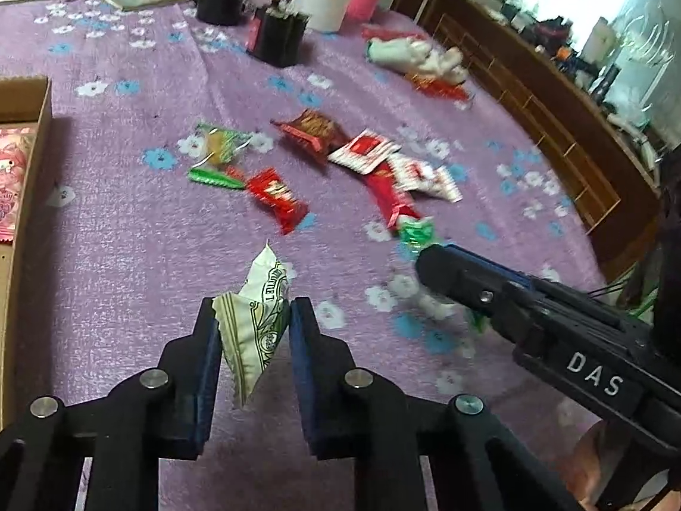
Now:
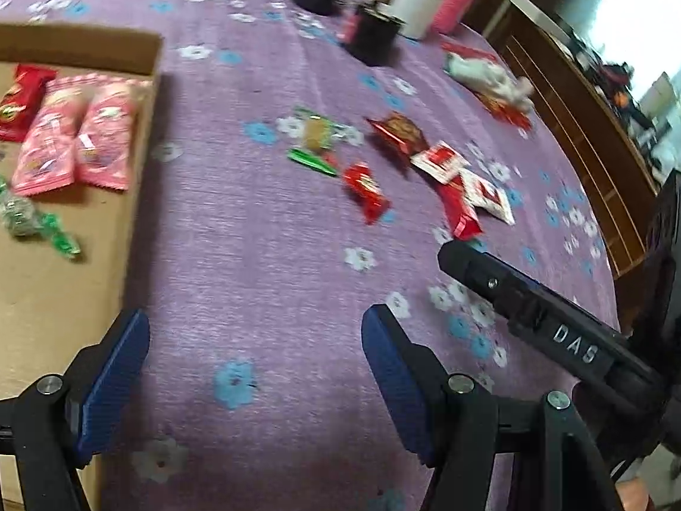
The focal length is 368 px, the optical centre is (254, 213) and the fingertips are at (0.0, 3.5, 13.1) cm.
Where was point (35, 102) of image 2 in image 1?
out of view
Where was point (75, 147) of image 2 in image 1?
out of view
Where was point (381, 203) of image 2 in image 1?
[296, 209]
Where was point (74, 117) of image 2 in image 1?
out of view
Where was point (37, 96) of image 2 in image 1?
out of view
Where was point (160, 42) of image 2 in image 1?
[47, 86]
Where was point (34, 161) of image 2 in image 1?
out of view
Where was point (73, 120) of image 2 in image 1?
out of view
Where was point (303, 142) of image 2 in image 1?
[204, 160]
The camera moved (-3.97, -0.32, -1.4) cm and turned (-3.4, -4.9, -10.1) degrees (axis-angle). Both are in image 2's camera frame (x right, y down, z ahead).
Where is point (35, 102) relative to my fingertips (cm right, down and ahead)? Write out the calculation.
Match in image 1: out of view, so can't triangulate
Depth ≈ 19.9 cm
Right of the camera ≈ -14.1 cm
Down from the camera ≈ -7.2 cm
From the fingertips = (right, down, depth) − fingertips = (-14.1, -7.2, 19.9) − (0.0, 3.5, 13.1) = (-14.1, -10.7, 6.8) cm
Is that point where the fingertips would close? no
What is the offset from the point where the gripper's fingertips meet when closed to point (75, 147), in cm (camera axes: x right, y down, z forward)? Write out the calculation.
Match in image 1: out of view, so can't triangulate
Depth ≈ 18.6 cm
Right of the camera ≈ -10.0 cm
Down from the camera ≈ -3.7 cm
From the fingertips = (right, down, depth) − fingertips = (-10.0, -3.7, 18.6) − (0.0, 3.5, 13.1) = (-10.0, -7.2, 5.5) cm
Is that point where the fingertips would close? no
